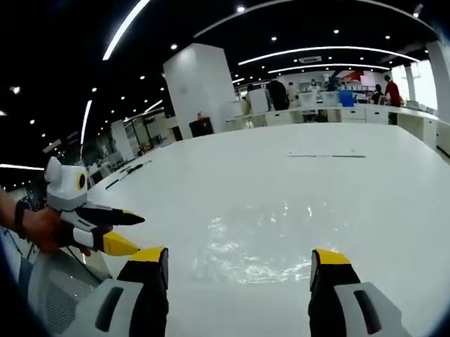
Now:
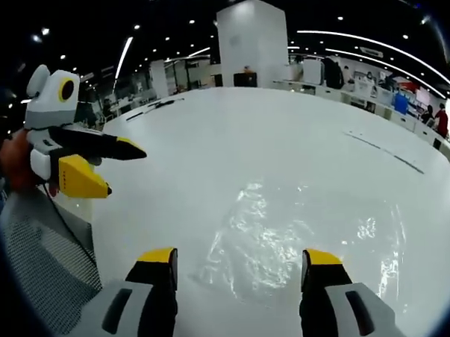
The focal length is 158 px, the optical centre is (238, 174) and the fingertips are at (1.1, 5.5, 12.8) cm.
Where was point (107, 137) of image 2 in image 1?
[116, 211]
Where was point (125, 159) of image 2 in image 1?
[131, 224]
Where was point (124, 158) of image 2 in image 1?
[130, 224]
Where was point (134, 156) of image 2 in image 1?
[137, 221]
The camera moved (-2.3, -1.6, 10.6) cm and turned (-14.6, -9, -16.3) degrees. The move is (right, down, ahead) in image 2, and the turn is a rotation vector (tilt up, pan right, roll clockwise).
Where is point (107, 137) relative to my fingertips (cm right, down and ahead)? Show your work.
Same point in image 1: (116, 211)
Lens distortion: too large to triangulate
Estimated depth ~ 15.3 cm
Right of the camera ~ -17.4 cm
Down from the camera ~ -5.0 cm
From the fingertips = (right, down, depth) - fingertips = (-17.4, -5.0, 15.3) - (1.1, 5.5, 12.8) = (-18.5, -10.5, 2.5) cm
If I closed now, would that point be between the fingertips? no
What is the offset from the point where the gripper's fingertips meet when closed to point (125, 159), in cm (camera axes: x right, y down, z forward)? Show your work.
Same point in image 1: (131, 224)
Lens distortion: too large to triangulate
Estimated depth ~ 18.0 cm
Right of the camera ~ -15.8 cm
Down from the camera ~ -2.2 cm
From the fingertips = (right, down, depth) - fingertips = (-15.8, -2.2, 18.0) - (1.1, 5.5, 12.8) = (-16.9, -7.7, 5.2) cm
If I closed now, would that point be between the fingertips? no
